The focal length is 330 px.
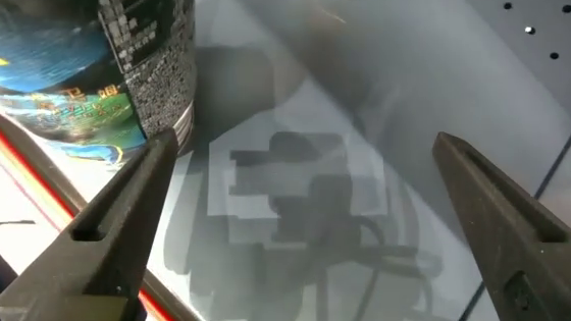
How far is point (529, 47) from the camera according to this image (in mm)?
259

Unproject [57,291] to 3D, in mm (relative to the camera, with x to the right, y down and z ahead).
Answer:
(-43, 25, 63)

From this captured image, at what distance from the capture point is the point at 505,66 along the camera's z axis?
271mm

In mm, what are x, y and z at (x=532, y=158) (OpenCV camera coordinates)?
(190, -2, 255)

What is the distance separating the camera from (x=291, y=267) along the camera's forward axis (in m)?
0.187

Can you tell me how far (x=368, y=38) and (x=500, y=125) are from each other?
0.401ft

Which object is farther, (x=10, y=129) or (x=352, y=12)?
(x=352, y=12)

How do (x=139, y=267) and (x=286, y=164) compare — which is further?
(x=286, y=164)

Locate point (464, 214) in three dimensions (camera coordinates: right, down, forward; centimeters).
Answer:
(5.5, 1.7, 10.3)

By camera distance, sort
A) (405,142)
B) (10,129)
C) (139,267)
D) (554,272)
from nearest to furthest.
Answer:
(554,272) < (139,267) < (10,129) < (405,142)

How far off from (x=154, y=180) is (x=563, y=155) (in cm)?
30.6

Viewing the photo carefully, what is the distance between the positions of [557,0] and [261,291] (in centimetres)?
27.6

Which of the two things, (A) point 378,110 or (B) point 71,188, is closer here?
(B) point 71,188

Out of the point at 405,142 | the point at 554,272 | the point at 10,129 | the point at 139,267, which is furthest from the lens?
the point at 405,142

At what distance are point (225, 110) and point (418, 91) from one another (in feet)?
0.460

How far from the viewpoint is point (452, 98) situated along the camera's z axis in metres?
0.247

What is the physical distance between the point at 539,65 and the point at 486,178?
234mm

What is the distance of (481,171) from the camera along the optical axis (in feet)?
0.326

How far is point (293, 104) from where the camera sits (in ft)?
0.692

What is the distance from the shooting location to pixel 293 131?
8.11 inches

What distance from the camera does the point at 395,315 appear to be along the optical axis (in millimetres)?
196

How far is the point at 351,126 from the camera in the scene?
8.59 inches
